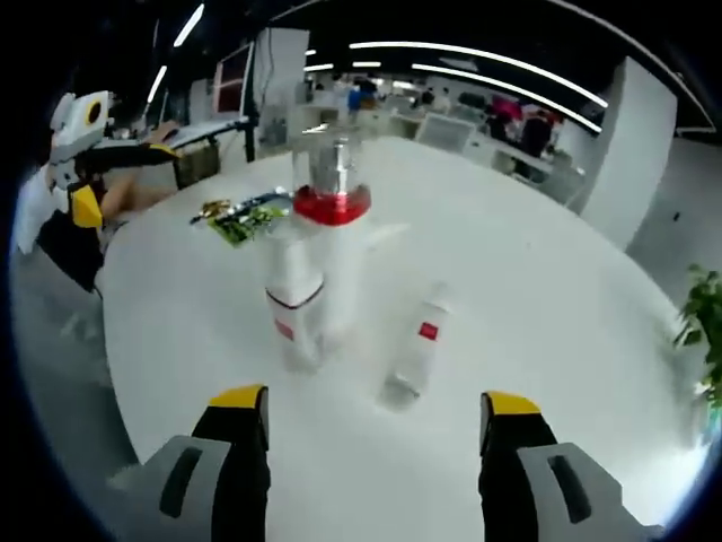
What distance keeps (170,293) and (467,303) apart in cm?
35.2

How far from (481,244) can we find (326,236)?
12.06 inches

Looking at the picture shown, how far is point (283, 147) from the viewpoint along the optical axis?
3.09 meters

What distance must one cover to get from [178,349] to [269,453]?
0.434 ft

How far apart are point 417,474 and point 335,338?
12.7cm

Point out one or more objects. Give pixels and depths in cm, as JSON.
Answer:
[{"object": "pump bottle", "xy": [325, 239], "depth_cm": 11.8}, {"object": "small bottle", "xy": [419, 353], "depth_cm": 17.3}]

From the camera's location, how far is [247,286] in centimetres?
23.4

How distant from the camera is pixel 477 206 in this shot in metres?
0.47

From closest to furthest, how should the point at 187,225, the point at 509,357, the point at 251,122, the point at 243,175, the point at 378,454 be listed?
the point at 378,454 → the point at 509,357 → the point at 187,225 → the point at 243,175 → the point at 251,122

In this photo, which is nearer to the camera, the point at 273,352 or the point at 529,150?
the point at 273,352

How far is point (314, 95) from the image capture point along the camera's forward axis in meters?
2.64

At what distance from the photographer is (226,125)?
45.8 cm

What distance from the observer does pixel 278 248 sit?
10.9 centimetres

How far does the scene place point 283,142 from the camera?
10.587 feet

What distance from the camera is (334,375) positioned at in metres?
0.18

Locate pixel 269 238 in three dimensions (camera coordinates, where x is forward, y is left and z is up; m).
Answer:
(0.110, 0.053, 0.022)

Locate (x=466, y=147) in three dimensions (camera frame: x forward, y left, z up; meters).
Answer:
(1.617, -0.732, 1.096)
